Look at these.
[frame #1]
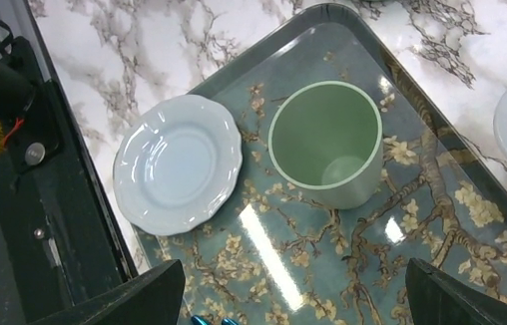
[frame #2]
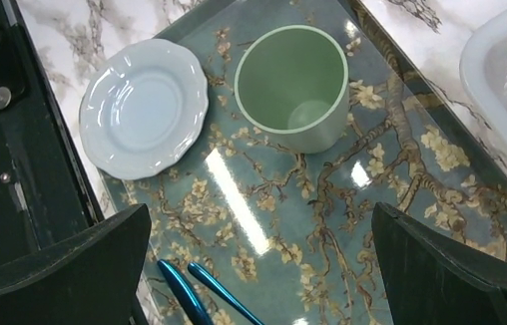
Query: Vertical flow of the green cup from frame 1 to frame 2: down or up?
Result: up
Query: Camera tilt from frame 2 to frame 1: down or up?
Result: up
